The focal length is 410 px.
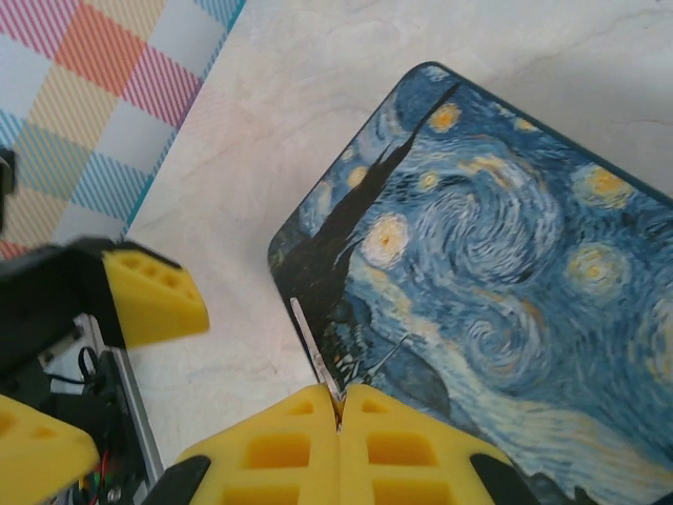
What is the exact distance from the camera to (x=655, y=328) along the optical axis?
0.330 ft

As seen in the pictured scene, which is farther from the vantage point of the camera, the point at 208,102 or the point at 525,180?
the point at 208,102

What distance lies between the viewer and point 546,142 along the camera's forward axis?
0.135m

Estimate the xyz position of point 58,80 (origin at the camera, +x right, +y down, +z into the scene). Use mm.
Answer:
(-371, -236, 555)

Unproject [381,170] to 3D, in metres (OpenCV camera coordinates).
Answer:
(0.022, -0.037, 0.184)

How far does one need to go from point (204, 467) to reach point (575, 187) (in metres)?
0.123

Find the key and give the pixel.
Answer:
(315, 352)

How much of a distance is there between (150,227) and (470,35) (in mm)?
459

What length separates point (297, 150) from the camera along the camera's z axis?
373mm

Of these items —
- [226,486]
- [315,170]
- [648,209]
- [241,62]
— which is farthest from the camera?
[241,62]

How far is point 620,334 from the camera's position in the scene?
0.345ft

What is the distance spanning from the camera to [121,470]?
393 millimetres

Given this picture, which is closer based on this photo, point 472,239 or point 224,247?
point 472,239

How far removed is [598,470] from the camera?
0.100m

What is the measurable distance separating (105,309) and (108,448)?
0.276 m

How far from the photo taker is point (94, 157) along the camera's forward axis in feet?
2.025

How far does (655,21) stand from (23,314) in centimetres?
33.3

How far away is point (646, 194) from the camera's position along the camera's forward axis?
110mm
